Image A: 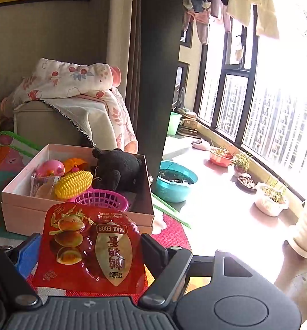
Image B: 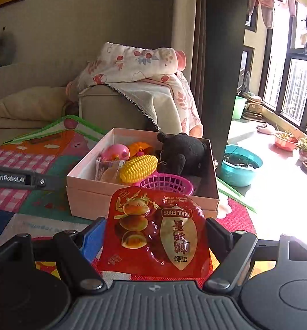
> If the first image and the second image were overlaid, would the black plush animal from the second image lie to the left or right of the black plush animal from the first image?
right
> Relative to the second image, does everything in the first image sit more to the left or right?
left
